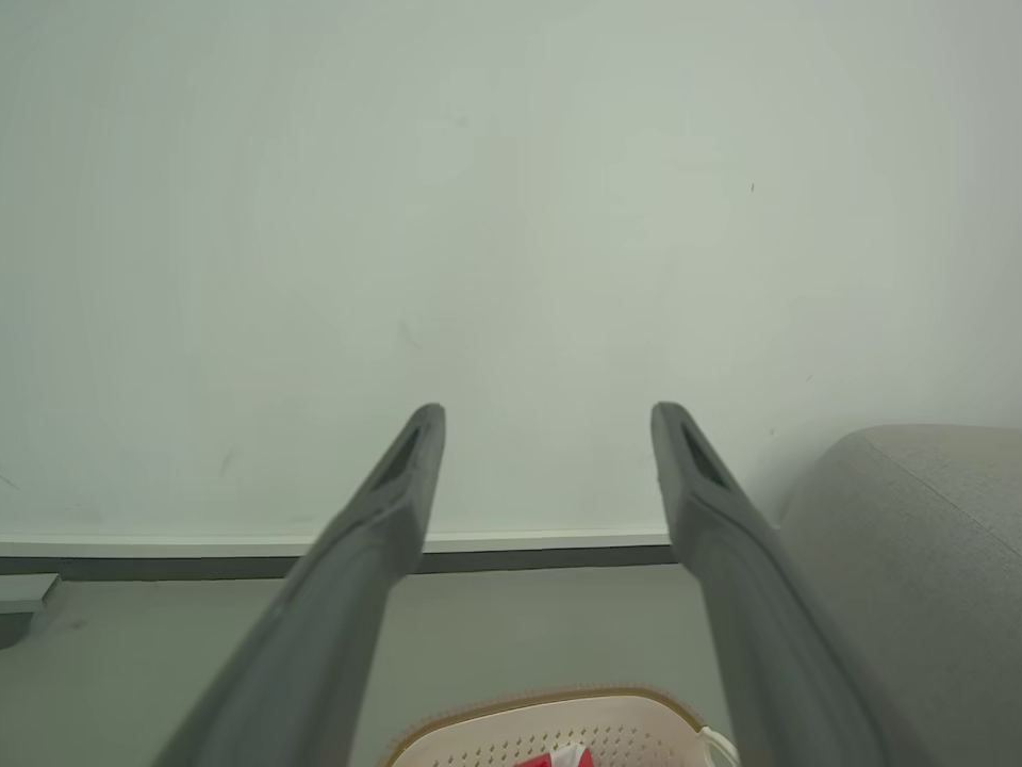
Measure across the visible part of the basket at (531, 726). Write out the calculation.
Physical span ~ 25.5 cm
Opposite edges: (418, 726), (709, 726)
Span in the image = 709 - 418 = 291 px
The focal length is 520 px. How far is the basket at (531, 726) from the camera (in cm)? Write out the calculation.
Depth = focal length * physical span / span in the image = 520 * 25.5 / 291 = 45.6 cm
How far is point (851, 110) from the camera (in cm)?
60.3
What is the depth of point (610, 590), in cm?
77.6
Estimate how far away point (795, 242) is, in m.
0.661
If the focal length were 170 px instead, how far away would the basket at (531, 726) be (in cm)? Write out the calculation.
Depth = focal length * physical span / span in the image = 170 * 25.5 / 291 = 14.9 cm
